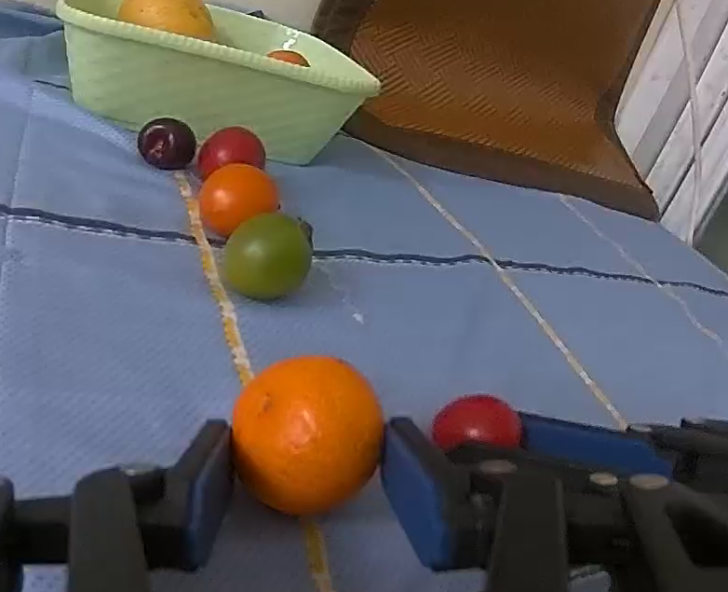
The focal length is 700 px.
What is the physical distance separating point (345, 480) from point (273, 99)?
0.759ft

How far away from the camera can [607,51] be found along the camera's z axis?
66.9 cm

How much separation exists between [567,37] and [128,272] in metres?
0.55

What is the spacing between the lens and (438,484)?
0.383ft

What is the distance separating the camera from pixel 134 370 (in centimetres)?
18.8

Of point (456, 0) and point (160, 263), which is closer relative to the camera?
point (160, 263)

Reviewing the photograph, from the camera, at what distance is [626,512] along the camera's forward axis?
9.5 centimetres

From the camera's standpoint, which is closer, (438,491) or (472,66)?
(438,491)

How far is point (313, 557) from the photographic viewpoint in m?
0.16

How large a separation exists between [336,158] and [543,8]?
32.1 centimetres

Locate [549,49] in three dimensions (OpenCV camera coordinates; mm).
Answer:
(182, -235, 626)

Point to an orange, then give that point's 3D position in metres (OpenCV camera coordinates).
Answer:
(304,433), at (-0.012, 0.029, 0.145)

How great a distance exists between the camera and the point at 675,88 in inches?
28.06

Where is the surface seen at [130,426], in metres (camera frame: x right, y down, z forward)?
(-0.060, 0.034, 0.170)

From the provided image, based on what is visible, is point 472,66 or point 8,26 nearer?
point 8,26

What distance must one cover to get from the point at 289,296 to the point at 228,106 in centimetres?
12.5

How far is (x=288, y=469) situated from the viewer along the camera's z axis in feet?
0.47

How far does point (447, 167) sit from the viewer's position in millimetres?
482
